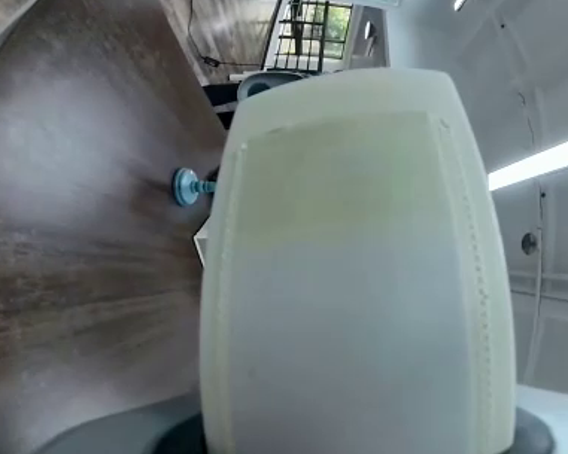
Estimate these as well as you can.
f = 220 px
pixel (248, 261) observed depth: 7.1 cm.
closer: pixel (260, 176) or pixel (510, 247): Pixel (260, 176).
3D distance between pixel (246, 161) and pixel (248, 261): 3.7 cm.
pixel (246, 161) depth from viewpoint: 8.5 cm.
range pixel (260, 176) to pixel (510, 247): 352.6 cm.
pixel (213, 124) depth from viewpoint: 64.2 cm.
